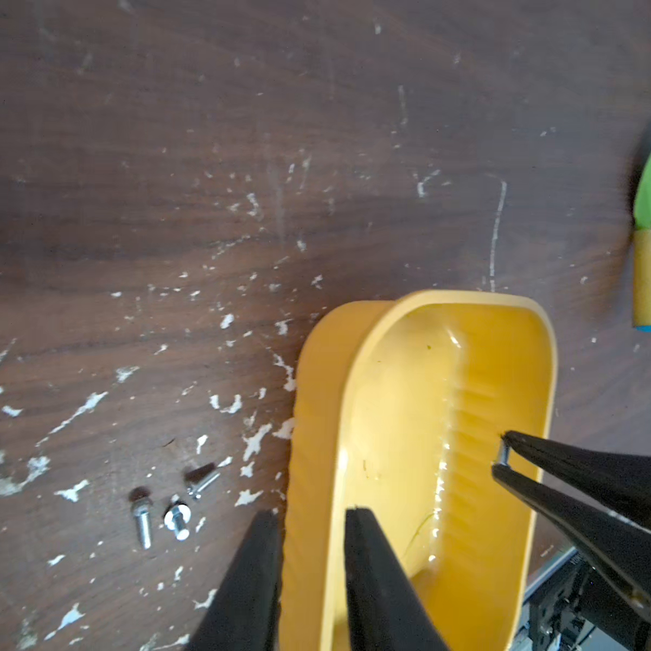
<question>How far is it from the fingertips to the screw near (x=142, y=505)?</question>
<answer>11.1 centimeters</answer>
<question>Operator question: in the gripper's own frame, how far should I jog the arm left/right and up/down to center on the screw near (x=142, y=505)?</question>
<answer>left 7.6 centimeters, down 6.0 centimeters</answer>
